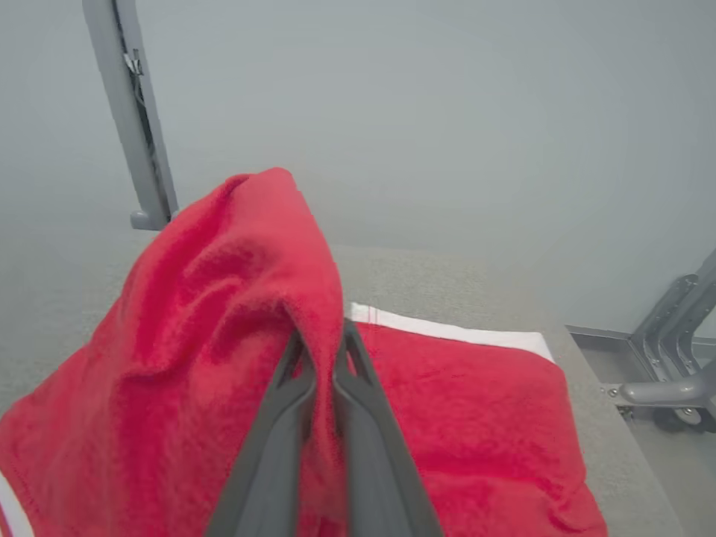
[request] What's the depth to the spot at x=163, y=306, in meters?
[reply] ~0.13m
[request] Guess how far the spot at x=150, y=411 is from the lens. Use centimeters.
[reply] ~12cm
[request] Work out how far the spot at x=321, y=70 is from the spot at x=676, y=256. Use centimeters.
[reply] ~74cm
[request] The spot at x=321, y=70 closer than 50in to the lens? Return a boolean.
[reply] true
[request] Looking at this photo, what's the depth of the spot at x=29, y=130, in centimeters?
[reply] ~60cm
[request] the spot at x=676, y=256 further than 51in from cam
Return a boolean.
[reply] false
